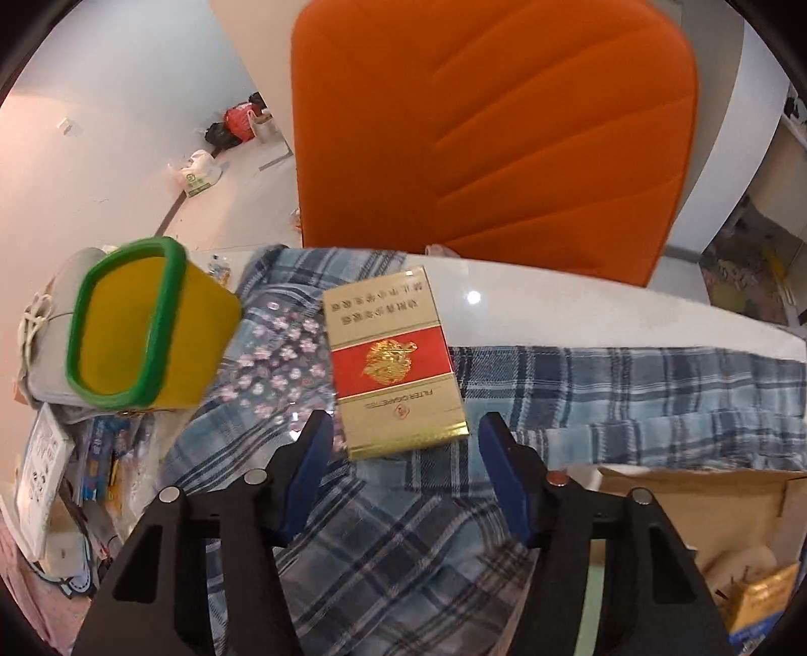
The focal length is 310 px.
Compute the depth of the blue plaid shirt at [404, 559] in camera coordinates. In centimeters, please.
11.8 cm

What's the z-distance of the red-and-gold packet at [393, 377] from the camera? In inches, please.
5.2 in

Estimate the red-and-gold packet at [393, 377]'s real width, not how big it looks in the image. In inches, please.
2.0 in

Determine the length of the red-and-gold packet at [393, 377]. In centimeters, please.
8.1 cm

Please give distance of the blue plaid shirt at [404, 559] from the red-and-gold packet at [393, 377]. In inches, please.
3.5 in

